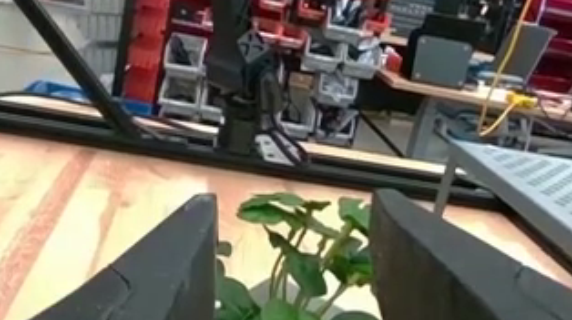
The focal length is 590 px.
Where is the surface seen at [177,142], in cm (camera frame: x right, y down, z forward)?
(-13.7, -2.2, 73.6)

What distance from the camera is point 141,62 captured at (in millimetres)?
2524

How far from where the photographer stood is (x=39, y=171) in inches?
24.18

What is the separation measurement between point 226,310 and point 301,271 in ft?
0.150

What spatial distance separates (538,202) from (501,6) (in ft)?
13.911

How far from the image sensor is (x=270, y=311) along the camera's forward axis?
0.933 feet

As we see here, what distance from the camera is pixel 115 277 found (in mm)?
71

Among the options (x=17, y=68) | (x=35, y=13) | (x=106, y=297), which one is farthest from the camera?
(x=17, y=68)

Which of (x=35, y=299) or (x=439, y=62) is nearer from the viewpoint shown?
(x=35, y=299)

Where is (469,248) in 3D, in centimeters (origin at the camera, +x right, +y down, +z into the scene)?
(2.4, 1.2, 8.4)

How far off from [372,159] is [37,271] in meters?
0.559

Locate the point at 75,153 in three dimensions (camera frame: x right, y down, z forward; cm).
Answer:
(-25.1, -0.7, 68.8)

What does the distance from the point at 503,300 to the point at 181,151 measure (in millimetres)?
687

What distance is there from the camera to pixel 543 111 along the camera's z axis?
90.64 inches

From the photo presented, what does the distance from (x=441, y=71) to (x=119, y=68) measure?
52.94 inches

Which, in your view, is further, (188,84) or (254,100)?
(188,84)

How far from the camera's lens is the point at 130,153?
727 mm

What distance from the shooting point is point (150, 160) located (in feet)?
2.371

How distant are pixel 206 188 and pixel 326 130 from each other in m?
1.700

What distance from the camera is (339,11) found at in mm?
2194

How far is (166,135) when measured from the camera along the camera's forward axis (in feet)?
2.509

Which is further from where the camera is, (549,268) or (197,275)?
(549,268)

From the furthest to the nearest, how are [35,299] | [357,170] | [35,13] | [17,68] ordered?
[17,68]
[357,170]
[35,13]
[35,299]
